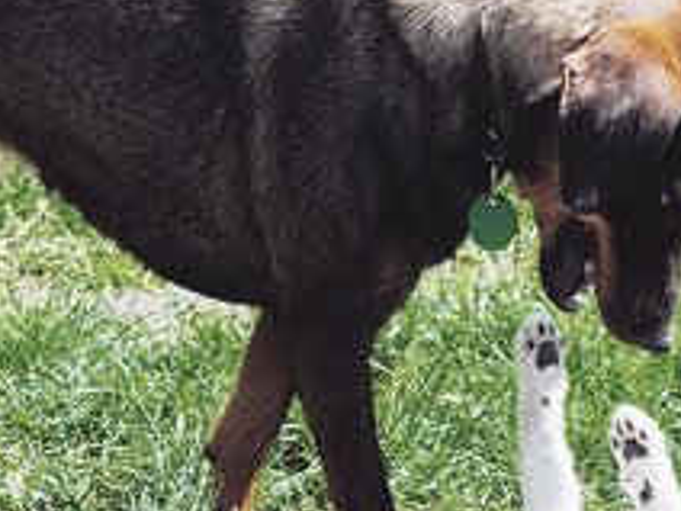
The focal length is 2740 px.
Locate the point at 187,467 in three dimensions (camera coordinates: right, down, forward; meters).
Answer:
(-0.26, 0.36, 4.62)

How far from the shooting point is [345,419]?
404 centimetres

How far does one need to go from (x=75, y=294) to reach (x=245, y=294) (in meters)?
1.26

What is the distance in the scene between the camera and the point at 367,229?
3.96 metres

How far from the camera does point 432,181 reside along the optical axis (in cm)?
393

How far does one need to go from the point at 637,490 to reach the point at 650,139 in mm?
467

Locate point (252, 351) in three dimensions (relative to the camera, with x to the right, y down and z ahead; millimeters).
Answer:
(-142, 154, 4408)

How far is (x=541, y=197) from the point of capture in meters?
3.92

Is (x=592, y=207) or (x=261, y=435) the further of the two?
(x=261, y=435)

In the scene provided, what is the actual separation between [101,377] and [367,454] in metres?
1.03

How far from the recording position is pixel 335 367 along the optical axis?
4032 mm

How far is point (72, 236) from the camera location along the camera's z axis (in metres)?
5.85

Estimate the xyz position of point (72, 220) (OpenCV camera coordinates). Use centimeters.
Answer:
(-58, -8, 591)

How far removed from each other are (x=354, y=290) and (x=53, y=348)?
3.95ft

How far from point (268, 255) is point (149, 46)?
374 millimetres

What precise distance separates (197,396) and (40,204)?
1.23 meters

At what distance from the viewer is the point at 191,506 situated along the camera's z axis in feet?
14.9

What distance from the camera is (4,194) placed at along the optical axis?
5980mm

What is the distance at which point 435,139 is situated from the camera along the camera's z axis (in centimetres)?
393
